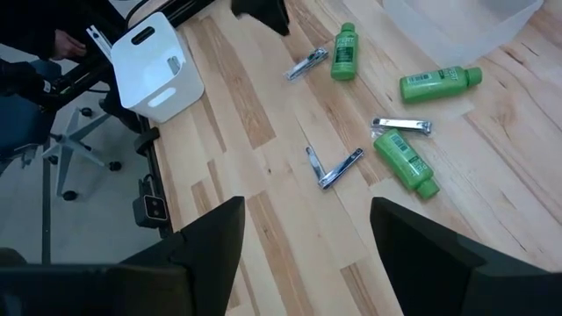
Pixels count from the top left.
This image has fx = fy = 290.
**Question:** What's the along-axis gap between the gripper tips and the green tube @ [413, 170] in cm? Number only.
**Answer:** 23.6

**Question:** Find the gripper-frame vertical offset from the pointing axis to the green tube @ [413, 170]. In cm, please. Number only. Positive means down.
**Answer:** +8.3

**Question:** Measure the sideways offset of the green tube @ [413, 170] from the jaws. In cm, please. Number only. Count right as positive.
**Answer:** +15.5

